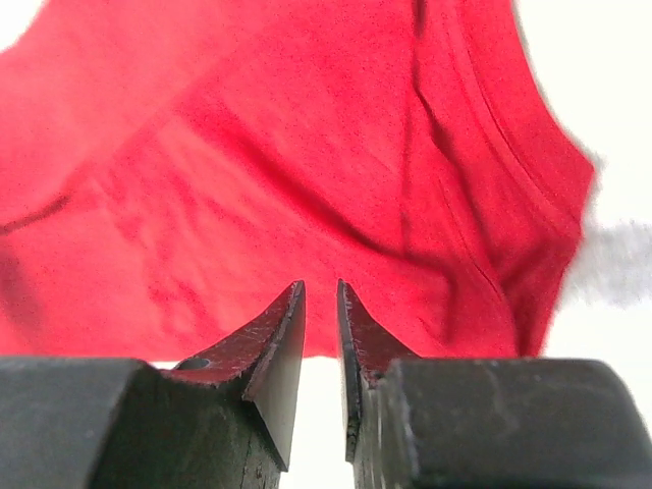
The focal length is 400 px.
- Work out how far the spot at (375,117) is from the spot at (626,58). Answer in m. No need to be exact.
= 0.09
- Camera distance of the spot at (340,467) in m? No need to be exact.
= 0.23
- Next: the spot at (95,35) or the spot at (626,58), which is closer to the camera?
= spot at (626,58)
